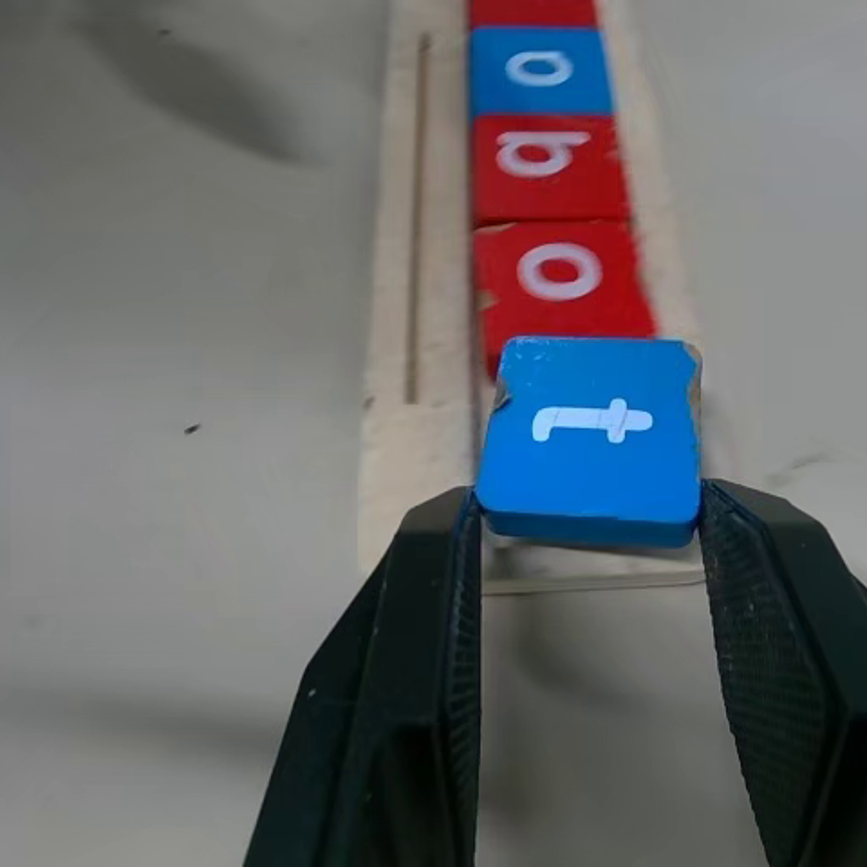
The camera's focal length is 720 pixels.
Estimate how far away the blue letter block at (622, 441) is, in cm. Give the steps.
Real size ≈ 2.8 cm
Endpoints: (486, 437), (697, 444)
Apparent size = √((697 − 486)² + (444 − 437)²) = 211 px
Depth = focal length × real size / apparent size = 720 × 2.8 / 211 = 9.6 cm
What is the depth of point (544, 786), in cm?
9.3
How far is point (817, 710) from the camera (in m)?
0.06
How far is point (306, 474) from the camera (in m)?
0.12
